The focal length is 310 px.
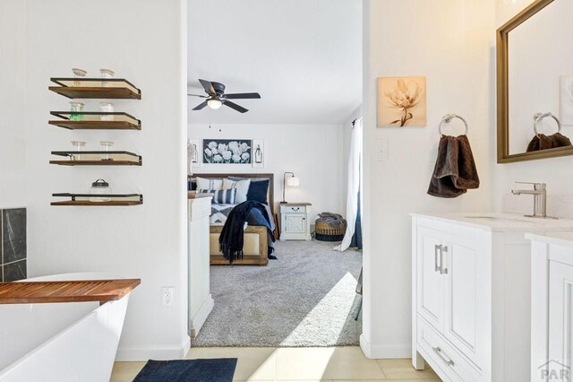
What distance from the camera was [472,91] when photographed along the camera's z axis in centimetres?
194

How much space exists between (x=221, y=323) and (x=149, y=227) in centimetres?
100

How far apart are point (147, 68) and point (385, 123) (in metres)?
1.50

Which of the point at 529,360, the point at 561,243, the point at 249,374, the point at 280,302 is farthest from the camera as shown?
the point at 280,302

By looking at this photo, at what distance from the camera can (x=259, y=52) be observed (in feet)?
11.0

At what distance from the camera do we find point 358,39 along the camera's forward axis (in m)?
3.04

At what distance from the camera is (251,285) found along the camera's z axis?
338cm

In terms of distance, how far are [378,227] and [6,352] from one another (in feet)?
6.58

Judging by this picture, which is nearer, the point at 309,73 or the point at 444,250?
the point at 444,250

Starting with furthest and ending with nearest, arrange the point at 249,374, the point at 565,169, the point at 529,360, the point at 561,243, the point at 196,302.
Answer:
1. the point at 196,302
2. the point at 249,374
3. the point at 565,169
4. the point at 529,360
5. the point at 561,243

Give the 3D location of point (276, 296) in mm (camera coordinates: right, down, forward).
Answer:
(-100, 1024, 3039)

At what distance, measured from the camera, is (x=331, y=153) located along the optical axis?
22.5 feet

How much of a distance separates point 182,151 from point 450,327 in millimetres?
1741

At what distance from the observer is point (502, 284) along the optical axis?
119 centimetres

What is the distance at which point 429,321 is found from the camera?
5.48 ft

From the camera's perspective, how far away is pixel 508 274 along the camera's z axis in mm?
1194

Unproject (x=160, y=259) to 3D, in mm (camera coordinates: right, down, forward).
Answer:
(-776, 423, 1926)

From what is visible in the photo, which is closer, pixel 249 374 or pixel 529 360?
pixel 529 360

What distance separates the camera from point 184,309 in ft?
6.50

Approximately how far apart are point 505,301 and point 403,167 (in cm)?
96

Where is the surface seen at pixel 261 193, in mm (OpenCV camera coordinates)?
(-503, 46, 6371)

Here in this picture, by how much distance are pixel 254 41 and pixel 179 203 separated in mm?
1977

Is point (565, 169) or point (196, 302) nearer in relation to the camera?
point (565, 169)
